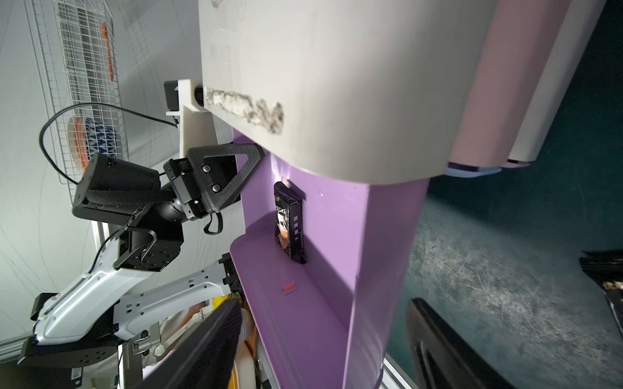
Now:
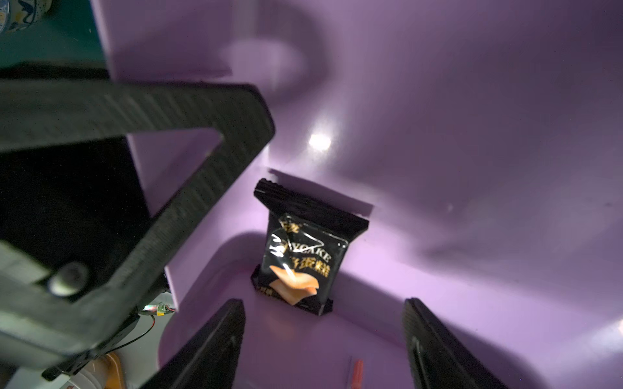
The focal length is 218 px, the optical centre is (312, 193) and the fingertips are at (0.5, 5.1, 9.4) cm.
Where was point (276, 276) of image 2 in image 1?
[279, 230]
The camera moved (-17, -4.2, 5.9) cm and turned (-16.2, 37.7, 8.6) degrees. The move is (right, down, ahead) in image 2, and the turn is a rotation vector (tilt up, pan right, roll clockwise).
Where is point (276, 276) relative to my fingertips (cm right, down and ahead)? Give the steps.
In image 1: (279, 230)
Lens distortion: small
Without the rotation = (279, 230) rotated by (16.2, -37.7, -8.6) degrees = (90, 188)
Disparity in x = 90 - 276 = -186 px
Pixels from centre = 90 - 312 = -222 px
Depth = (focal length × move right - pixels from centre × move ahead) / disparity = (218 × (-17) - (-222) × 5.9) / (-186) = (-3706 - (-1309.8)) / (-186) = -2396.2 / (-186) = 12.9 cm
Right of the camera ≈ -2.1 cm
Down from the camera ≈ 4.6 cm
Offset = (right, down, depth) - fingertips = (-2.1, 4.6, 12.9) - (0.5, 5.1, 9.4) = (-2.6, -0.5, 3.5) cm
If I closed now, would that point be between the fingertips? no
